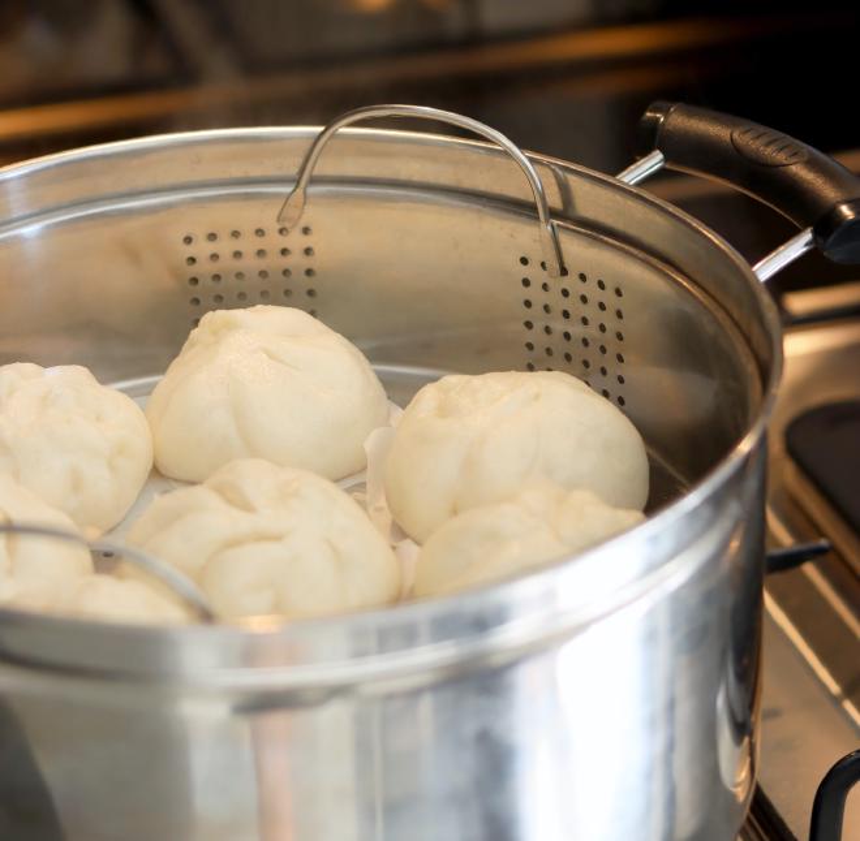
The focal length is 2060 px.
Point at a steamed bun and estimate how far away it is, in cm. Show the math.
Location: (271, 542)
Endpoints: (141, 516), (399, 570)
Size in the image = sqrt((399 - 141)^2 + (570 - 516)^2) = 264 px
Physical size ≈ 8.5 cm
Depth = focal length * physical size / size in the image = 2060 * 8.5 / 264 = 66.3 cm
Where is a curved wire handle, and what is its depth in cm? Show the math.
Location: (439, 116)
Endpoints: (312, 145), (544, 194)
Size in the image = sqrt((544 - 312)^2 + (194 - 145)^2) = 237 px
Physical size ≈ 8.7 cm
Depth = focal length * physical size / size in the image = 2060 * 8.7 / 237 = 75.6 cm
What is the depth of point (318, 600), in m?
0.653
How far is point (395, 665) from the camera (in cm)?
54.9
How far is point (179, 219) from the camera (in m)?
0.801
